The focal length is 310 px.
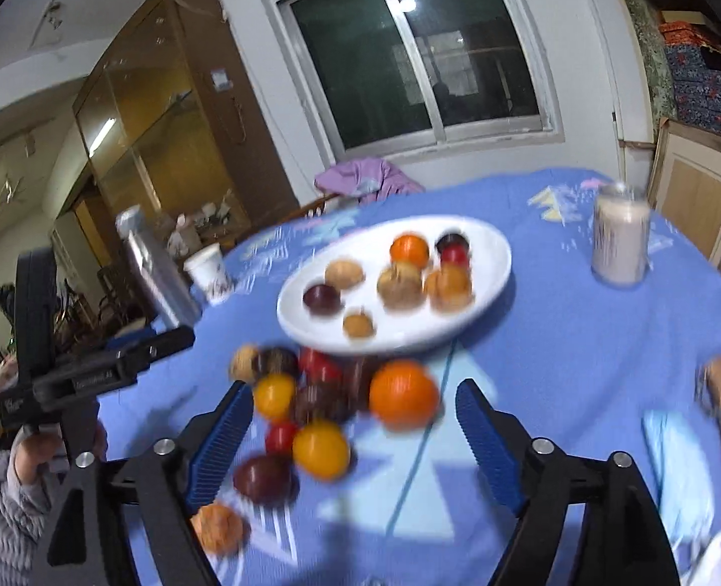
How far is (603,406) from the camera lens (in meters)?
0.147

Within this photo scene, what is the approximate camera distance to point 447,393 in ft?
0.699

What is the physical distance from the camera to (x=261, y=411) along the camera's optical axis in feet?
0.731

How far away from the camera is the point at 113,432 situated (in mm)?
272

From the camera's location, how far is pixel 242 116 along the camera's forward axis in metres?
1.222

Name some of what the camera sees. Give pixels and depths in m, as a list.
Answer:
- white plate (497,260): 0.292 m

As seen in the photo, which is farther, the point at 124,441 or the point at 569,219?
the point at 569,219

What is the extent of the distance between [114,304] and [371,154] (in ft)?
6.175

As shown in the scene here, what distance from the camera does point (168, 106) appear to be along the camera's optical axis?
3.415 feet

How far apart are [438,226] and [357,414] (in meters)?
0.274

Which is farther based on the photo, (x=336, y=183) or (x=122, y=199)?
(x=122, y=199)

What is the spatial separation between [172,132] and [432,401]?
1.575 m

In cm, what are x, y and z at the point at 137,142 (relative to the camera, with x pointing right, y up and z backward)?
(-120.0, 82.7, -119.5)

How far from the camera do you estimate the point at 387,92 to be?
1310mm

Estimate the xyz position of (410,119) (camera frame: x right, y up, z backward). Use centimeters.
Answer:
(25.0, 87.0, -135.6)

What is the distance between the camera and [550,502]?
0.049m

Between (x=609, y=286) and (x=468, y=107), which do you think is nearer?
(x=609, y=286)

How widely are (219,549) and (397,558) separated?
0.113m
